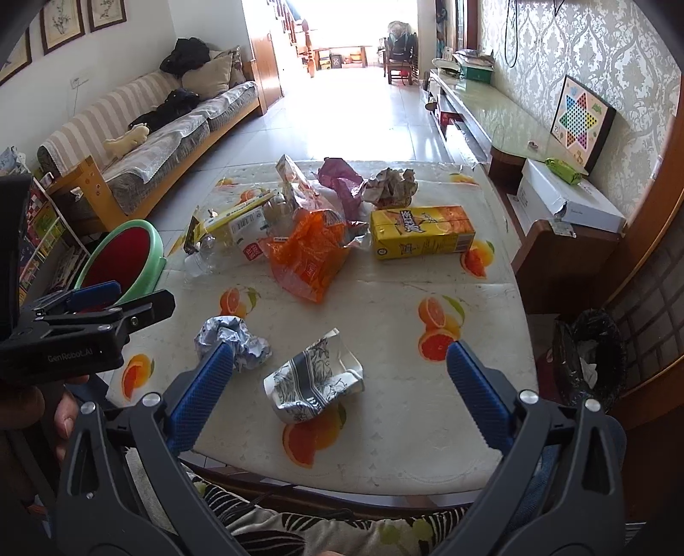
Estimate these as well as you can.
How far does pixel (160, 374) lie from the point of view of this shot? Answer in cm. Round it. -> 25
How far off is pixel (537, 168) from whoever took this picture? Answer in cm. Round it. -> 53
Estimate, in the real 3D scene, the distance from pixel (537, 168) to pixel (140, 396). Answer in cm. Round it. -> 95
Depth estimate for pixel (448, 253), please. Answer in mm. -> 327
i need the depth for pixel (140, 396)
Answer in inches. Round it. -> 9
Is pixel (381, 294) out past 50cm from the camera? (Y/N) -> N
